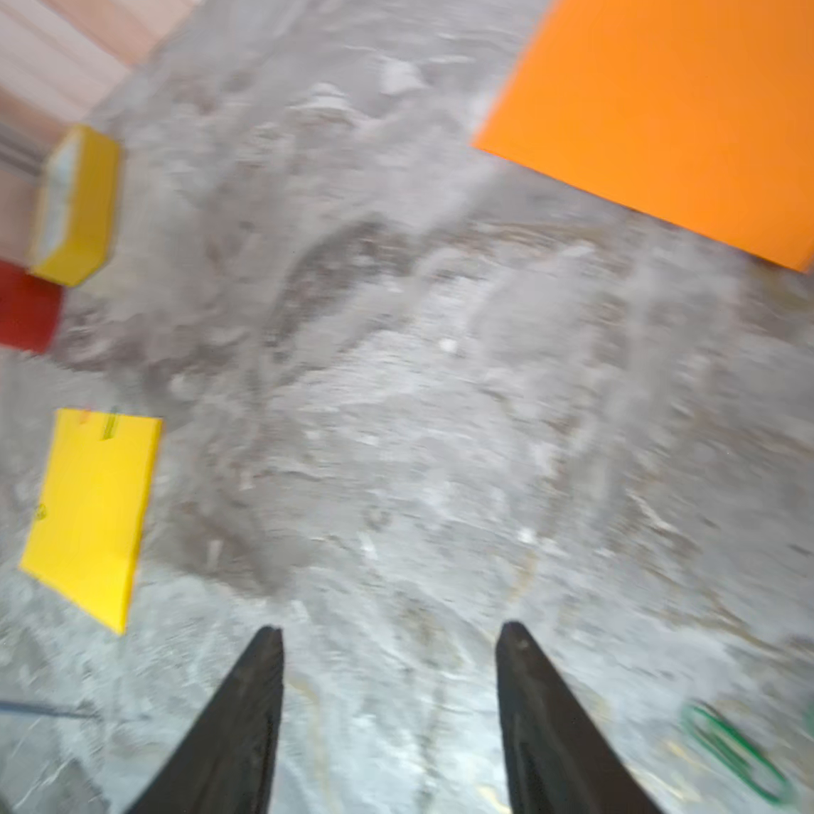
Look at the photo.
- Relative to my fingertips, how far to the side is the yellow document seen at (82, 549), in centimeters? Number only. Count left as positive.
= +27.5
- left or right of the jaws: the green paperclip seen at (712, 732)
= right
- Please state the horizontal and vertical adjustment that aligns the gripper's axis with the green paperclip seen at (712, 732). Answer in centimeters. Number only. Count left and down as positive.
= (-9.6, +6.6)
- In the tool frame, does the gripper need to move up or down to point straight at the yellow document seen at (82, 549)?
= down
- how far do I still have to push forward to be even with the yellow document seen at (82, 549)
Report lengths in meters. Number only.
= 0.247
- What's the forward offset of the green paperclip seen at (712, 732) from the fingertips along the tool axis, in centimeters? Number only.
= 2.3
